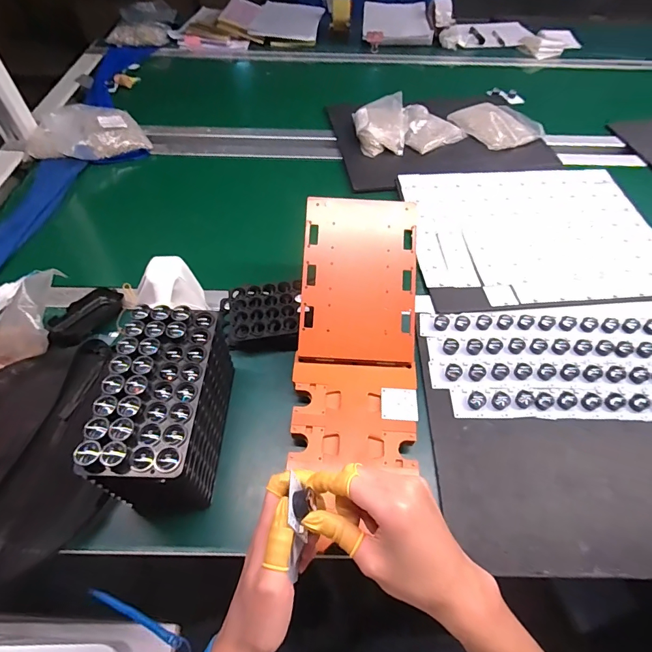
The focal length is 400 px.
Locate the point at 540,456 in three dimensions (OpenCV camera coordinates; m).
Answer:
(0.282, 0.171, 0.524)

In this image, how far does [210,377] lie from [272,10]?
1.31 metres

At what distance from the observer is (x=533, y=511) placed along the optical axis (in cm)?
47.5

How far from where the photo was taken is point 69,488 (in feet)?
1.55

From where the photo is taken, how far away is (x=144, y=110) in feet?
3.69

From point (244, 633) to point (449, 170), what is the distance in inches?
34.06

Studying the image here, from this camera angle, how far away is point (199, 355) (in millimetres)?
448

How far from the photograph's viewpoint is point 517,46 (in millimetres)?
1265

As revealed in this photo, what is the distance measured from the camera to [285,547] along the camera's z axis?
0.31 metres

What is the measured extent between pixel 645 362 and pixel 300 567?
1.881 ft

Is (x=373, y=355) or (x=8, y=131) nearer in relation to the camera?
(x=373, y=355)

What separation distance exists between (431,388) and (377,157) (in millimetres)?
577

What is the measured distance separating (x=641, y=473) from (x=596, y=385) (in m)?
0.12

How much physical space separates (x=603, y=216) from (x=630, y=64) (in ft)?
2.66

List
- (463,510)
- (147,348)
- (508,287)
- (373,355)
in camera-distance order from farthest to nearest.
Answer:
(508,287)
(373,355)
(463,510)
(147,348)

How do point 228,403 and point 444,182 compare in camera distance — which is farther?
point 444,182

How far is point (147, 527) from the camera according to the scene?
0.47m

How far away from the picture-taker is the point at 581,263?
0.72 m

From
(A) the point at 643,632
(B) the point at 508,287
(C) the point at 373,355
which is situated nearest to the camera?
(C) the point at 373,355

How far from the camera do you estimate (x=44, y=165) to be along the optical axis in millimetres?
871

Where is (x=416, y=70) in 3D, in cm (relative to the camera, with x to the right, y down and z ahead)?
(29.2, -82.0, 128.1)

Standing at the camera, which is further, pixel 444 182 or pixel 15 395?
pixel 444 182

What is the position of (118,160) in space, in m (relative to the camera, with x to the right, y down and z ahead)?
(-0.465, -0.371, 0.892)
